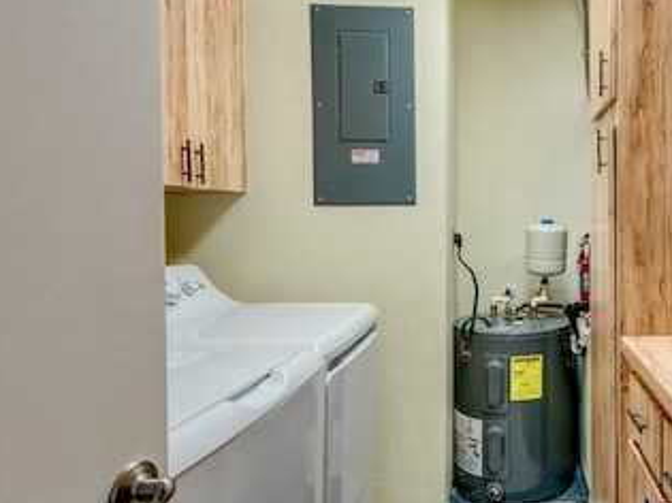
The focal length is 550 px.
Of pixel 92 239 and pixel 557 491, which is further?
pixel 557 491

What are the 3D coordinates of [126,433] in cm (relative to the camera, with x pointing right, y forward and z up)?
(-24, 69, -22)

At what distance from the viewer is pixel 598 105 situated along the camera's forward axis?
71.2 inches

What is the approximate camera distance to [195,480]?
3.01 feet

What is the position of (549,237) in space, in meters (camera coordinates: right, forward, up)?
(1.06, 2.60, 0.07)

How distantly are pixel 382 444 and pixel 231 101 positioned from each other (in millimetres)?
1532

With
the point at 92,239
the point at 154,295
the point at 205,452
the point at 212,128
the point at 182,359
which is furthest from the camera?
the point at 212,128

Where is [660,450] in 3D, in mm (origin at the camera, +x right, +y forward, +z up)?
(711, 1116, -435)

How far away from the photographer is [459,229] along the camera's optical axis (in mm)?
2871

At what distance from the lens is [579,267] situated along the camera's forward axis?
2721mm

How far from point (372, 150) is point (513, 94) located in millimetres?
1040

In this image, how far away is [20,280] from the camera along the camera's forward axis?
549mm

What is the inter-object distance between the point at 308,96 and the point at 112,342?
5.99 ft

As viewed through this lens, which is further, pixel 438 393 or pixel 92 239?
pixel 438 393

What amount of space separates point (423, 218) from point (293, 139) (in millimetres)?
632

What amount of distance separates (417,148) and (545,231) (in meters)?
0.83

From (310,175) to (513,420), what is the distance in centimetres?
138

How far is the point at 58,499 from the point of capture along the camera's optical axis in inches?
23.0

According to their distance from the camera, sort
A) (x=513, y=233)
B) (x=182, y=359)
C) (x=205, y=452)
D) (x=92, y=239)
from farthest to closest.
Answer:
(x=513, y=233) > (x=182, y=359) > (x=205, y=452) > (x=92, y=239)

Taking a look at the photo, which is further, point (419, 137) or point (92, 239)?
point (419, 137)

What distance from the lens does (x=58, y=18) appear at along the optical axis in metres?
0.60

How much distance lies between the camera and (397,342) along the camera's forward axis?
7.57 ft

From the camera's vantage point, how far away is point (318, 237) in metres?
2.34
